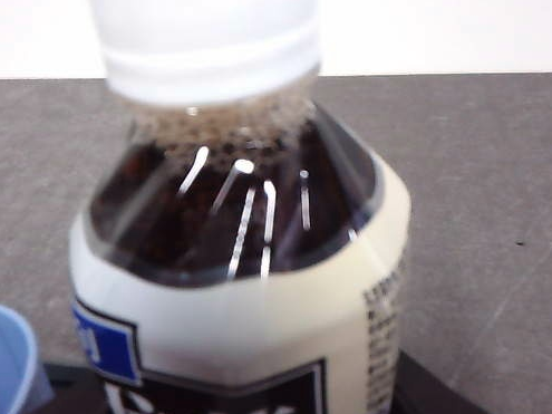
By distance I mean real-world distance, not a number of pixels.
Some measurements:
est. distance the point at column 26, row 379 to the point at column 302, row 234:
0.133 metres.
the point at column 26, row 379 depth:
0.160 metres.
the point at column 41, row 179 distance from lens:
0.451 metres.
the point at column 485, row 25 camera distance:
0.547 metres.
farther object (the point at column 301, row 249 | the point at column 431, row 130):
The point at column 431, row 130.
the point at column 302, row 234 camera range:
0.072 metres.
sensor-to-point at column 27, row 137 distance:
0.512 metres.
